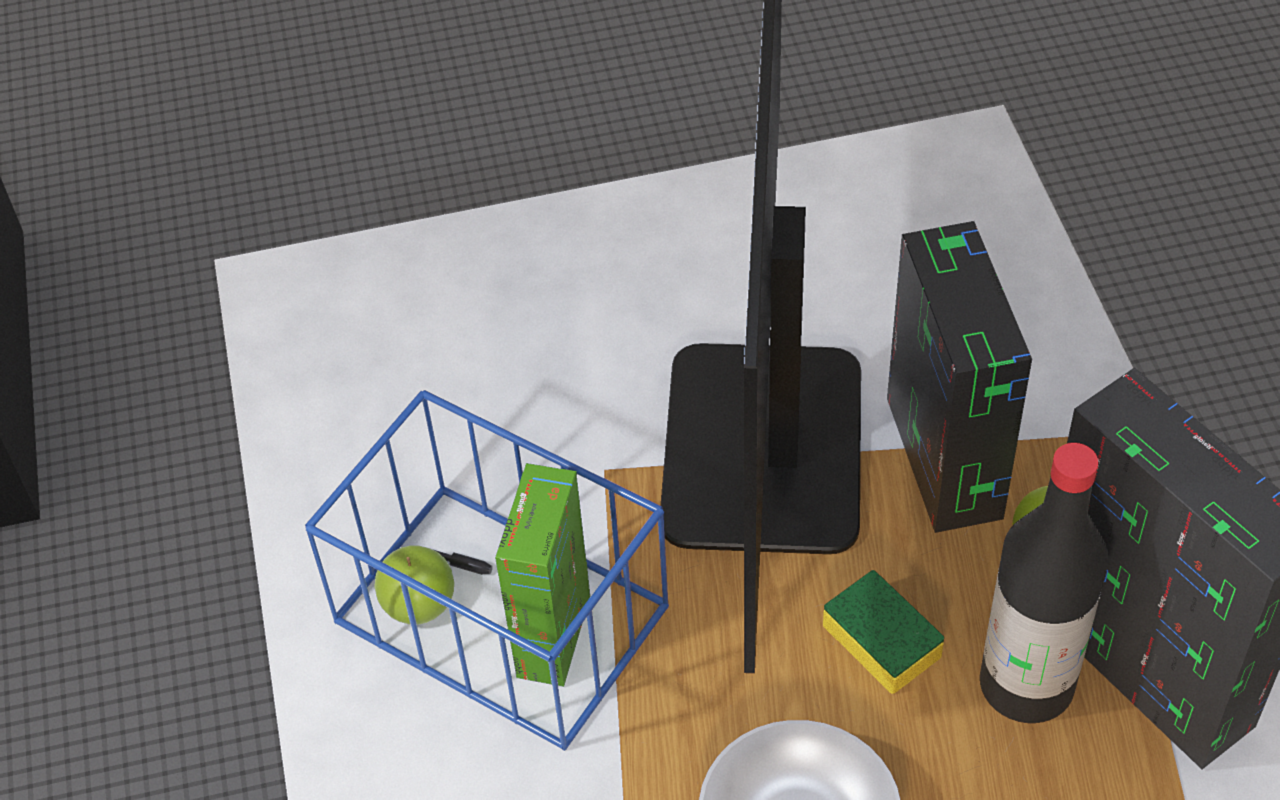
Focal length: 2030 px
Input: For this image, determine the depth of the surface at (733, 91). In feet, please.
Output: 9.9 feet
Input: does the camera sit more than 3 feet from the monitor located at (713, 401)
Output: yes
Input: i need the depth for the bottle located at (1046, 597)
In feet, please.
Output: 4.8 feet
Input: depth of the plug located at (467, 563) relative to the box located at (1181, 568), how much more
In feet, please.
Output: 0.8 feet
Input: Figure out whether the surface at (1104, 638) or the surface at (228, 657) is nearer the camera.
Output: the surface at (1104, 638)
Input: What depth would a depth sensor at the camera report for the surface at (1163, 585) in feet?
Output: 4.8 feet
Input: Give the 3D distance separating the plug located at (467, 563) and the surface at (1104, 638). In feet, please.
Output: 1.7 feet
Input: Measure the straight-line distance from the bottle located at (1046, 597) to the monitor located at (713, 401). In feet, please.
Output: 1.4 feet
